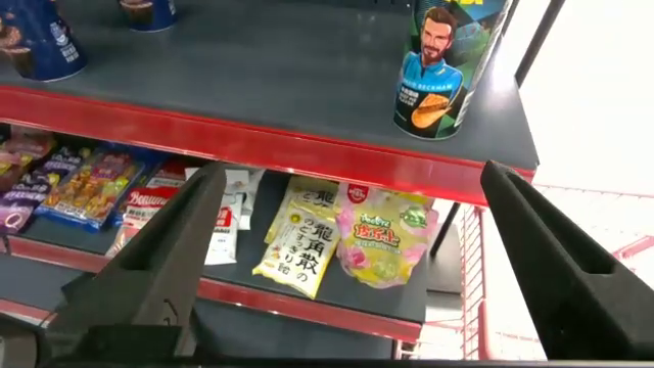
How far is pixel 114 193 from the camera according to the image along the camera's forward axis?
764mm

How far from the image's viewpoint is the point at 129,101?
1.147 ft

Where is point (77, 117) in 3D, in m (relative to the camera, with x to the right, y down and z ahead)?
(-0.262, -0.071, 0.361)

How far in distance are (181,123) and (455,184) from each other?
10.60 inches

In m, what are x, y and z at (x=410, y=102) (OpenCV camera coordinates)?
(0.074, -0.070, 0.292)

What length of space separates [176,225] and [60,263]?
2.805 ft

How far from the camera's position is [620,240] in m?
0.642

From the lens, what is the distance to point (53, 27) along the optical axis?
0.345 m

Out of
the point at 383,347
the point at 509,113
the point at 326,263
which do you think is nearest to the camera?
the point at 509,113

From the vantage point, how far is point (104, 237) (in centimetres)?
72.1

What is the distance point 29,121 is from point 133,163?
463 mm

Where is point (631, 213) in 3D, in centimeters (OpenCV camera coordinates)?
(53.4, 5.1, 59.0)

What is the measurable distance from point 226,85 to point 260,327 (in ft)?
2.763

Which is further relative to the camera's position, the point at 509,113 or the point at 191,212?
the point at 509,113

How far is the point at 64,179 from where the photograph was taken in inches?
31.01

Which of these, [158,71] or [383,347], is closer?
[158,71]

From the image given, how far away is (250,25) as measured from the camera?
18.98 inches

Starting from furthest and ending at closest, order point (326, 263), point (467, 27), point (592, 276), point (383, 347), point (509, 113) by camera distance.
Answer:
1. point (383, 347)
2. point (326, 263)
3. point (509, 113)
4. point (467, 27)
5. point (592, 276)

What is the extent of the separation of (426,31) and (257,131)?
17.0 cm

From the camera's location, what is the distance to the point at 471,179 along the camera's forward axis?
0.303 m

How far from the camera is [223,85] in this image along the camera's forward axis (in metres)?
0.372

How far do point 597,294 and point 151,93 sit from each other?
39.2 cm

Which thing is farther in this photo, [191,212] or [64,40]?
[64,40]
